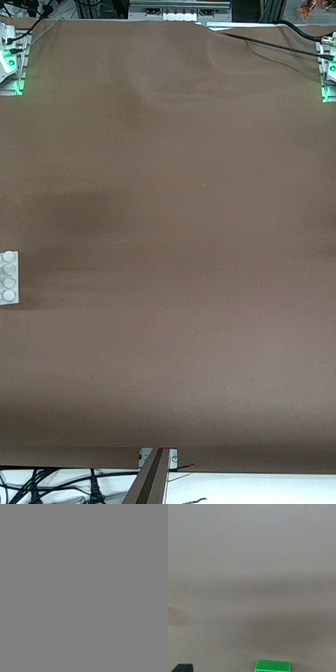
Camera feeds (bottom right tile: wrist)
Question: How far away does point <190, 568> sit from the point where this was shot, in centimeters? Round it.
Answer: 56 cm

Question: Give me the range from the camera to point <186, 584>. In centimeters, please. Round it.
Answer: 57 cm

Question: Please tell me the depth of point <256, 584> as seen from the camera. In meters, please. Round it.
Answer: 0.55 m

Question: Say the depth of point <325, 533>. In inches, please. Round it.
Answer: 20 in

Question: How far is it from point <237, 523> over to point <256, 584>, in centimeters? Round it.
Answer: 11 cm

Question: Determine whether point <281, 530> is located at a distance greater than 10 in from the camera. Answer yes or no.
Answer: Yes

